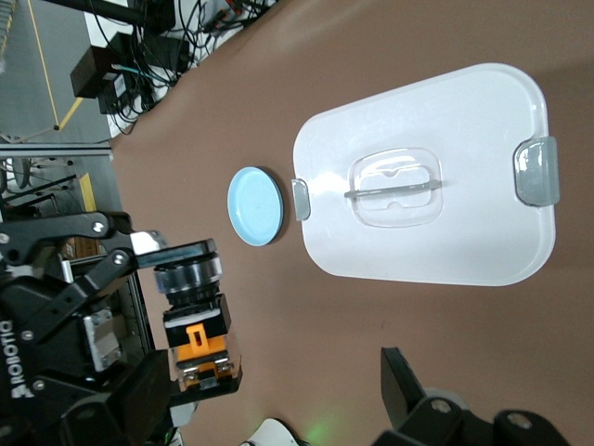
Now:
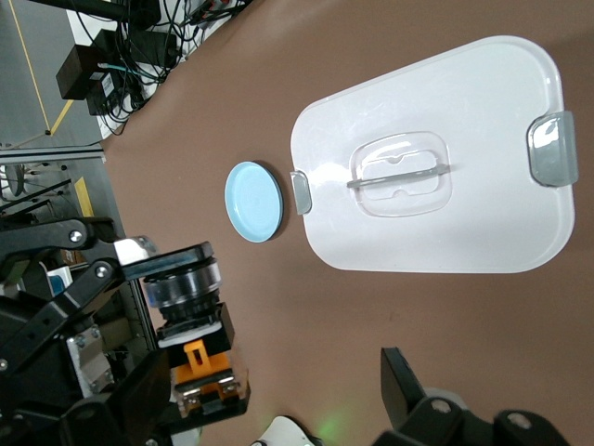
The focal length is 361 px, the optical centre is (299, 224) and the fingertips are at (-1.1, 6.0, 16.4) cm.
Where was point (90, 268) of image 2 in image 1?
[109, 255]
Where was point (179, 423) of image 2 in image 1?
[178, 396]
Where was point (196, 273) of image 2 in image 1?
[200, 265]
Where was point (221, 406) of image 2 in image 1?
[216, 383]
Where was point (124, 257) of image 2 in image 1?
[139, 248]
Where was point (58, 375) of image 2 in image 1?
[74, 348]
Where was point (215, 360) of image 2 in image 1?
[213, 342]
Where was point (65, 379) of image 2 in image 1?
[80, 352]
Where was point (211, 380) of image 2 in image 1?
[208, 359]
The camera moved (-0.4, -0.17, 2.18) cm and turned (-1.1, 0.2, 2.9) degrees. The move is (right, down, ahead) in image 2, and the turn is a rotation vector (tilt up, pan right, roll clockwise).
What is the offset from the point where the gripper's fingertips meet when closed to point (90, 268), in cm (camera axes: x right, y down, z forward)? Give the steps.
Same point in image 1: (109, 255)
Lens distortion: small, but the shift is too small to rely on once the turn is undone
Depth by eye ~ 15.9 cm
Right of the camera = (x - centre x) * depth / focal length = (90 - 299) * 15.9 / 361 = -9.2 cm
Down from the camera = (y - centre y) * depth / focal length = (268 - 224) * 15.9 / 361 = 1.9 cm
Offset = (right, down, depth) - fingertips = (-9.2, 1.9, 15.9) - (-1.1, 6.0, 16.4) = (-8.1, -4.1, -0.5) cm
Between the fingers? no
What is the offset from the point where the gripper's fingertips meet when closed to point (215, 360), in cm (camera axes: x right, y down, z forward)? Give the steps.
Same point in image 1: (213, 342)
Lens distortion: small
Corrected for the turn = (213, 342) rotated by (1.1, -0.2, -2.9) degrees = (218, 339)
Disparity in y = 339 - 360 = -21 px
Pixels from centre = 339 - 224 = 115 px
Depth = (focal length * move down - pixels from centre * move ahead) / disparity = (361 * (-0.17) - 115 * 2.18) / (-21) = (-61.37 - 250.7) / (-21) = -312.07 / (-21) = 14.9 cm
Right of the camera = (x - centre x) * depth / focal length = (215 - 299) * 14.9 / 361 = -3.5 cm
Down from the camera = (y - centre y) * depth / focal length = (360 - 224) * 14.9 / 361 = 5.6 cm
Offset = (right, down, depth) - fingertips = (-3.5, 5.6, 14.9) - (-1.1, 6.0, 16.4) = (-2.4, -0.4, -1.5) cm
Between the fingers? maybe
